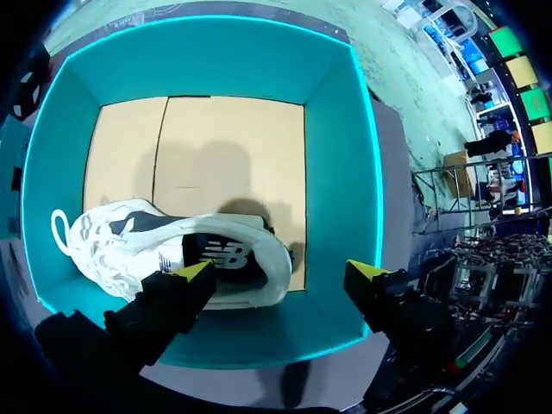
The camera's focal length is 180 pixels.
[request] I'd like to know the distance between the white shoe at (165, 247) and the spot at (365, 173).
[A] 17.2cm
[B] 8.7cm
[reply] [A]
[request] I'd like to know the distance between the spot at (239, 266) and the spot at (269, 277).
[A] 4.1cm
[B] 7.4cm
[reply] [B]
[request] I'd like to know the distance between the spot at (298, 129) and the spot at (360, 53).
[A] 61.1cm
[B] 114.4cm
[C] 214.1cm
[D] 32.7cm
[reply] [C]
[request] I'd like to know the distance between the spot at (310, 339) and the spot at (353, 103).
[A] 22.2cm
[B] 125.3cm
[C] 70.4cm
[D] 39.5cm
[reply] [A]
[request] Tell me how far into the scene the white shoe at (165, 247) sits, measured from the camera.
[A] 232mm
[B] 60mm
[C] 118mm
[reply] [C]
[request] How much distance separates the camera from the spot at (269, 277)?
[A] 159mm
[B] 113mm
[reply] [B]
